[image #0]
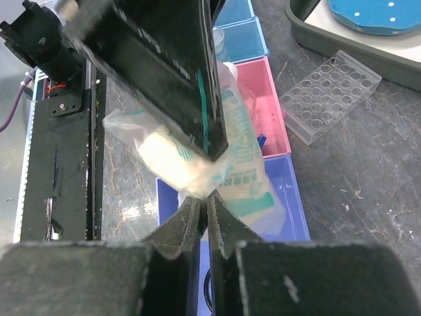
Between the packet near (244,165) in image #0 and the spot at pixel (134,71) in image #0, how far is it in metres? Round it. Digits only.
0.08
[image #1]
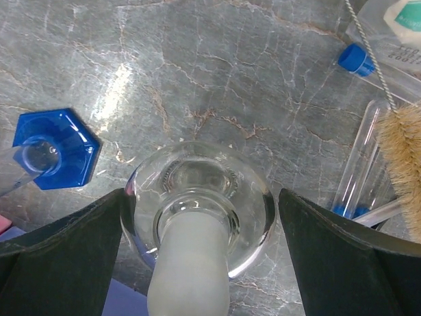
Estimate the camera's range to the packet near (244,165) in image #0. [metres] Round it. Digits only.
0.15
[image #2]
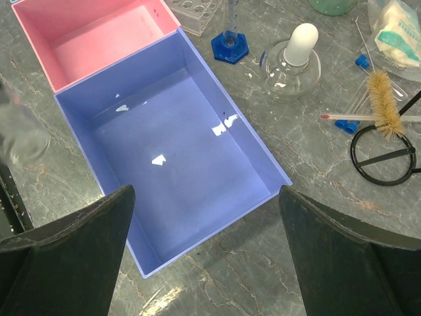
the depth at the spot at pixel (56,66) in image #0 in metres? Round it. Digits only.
0.49
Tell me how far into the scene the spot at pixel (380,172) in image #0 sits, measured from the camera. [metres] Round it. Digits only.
0.36
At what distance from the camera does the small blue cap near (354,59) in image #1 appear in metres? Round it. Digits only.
0.15
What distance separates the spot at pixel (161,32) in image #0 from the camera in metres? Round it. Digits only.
0.13
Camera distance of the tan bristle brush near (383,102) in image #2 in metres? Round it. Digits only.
0.32
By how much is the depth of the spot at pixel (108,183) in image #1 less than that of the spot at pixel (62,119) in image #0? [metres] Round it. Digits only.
0.32
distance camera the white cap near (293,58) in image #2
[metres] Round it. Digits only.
0.29
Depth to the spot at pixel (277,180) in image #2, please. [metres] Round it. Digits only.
0.27
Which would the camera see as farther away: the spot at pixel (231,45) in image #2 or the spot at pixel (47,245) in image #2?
spot at pixel (231,45) in image #2
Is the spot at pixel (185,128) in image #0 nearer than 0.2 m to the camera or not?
Yes
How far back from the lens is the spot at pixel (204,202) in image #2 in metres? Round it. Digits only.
0.32
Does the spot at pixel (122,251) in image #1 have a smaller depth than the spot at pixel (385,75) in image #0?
Yes
